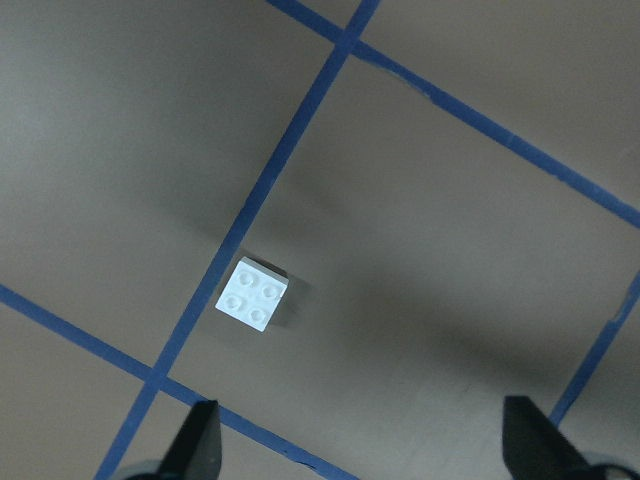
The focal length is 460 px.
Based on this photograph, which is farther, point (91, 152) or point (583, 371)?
point (583, 371)

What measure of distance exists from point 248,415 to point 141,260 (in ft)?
0.382

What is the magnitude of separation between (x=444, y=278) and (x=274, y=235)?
109mm

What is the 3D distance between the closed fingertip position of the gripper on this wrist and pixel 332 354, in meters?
0.129

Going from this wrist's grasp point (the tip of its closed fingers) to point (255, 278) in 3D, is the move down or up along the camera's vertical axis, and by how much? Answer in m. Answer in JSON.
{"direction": "up", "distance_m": 0.035}

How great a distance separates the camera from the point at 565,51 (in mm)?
280

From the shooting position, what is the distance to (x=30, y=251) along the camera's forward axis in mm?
278

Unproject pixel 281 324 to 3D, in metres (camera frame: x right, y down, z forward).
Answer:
(-0.026, 0.053, 0.286)

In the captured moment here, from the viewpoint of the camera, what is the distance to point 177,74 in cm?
27.3

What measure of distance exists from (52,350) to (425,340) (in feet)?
0.754

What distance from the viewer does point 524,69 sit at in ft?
0.919

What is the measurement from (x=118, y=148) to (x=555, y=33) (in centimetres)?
27.2

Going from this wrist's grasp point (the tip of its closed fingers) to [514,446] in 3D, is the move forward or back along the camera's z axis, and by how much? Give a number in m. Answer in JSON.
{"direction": "back", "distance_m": 0.023}

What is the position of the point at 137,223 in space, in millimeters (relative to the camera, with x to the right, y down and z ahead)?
(-113, -9, 279)

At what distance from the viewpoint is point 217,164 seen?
0.911ft

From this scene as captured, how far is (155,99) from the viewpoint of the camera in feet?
0.897

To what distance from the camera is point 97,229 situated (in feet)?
0.913

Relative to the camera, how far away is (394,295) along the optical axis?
28.7cm

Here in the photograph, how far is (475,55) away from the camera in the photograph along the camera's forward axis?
27.9 cm

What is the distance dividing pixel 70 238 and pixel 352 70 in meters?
0.197

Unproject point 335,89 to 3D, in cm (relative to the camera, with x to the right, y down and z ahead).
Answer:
(0.7, -9.0, 27.7)

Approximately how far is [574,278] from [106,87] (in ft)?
1.012

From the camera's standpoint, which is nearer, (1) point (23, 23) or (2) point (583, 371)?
(1) point (23, 23)

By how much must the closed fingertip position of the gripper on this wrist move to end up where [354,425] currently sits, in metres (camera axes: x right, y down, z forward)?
(0.007, 0.059, 0.132)
